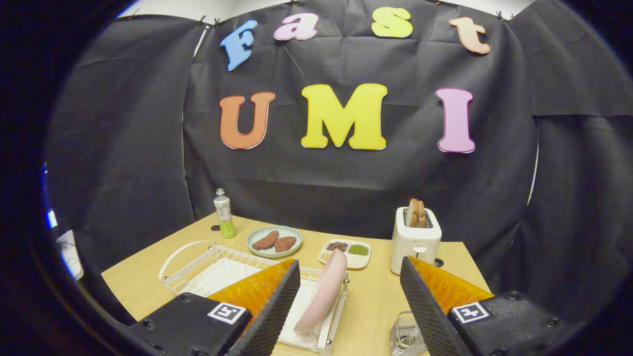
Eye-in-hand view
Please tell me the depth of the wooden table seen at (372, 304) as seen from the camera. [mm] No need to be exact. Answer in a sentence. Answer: Measured from the camera, the wooden table seen at (372, 304) is 391 mm away.
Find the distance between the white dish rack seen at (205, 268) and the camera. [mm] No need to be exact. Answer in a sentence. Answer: As far as I can tell, the white dish rack seen at (205, 268) is 507 mm from the camera.
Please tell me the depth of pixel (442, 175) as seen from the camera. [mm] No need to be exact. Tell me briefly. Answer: Pixel (442, 175) has a depth from the camera of 734 mm.
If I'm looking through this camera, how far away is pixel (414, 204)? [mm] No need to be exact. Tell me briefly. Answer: The camera is separated from pixel (414, 204) by 572 mm.
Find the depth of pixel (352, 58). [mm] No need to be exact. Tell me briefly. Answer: Measured from the camera, pixel (352, 58) is 741 mm away.
